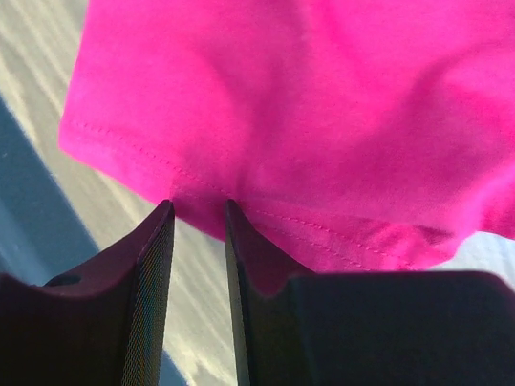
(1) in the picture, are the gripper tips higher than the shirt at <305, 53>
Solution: no
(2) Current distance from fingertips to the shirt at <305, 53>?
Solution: 2.8 in
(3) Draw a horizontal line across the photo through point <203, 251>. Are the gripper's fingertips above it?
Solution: yes
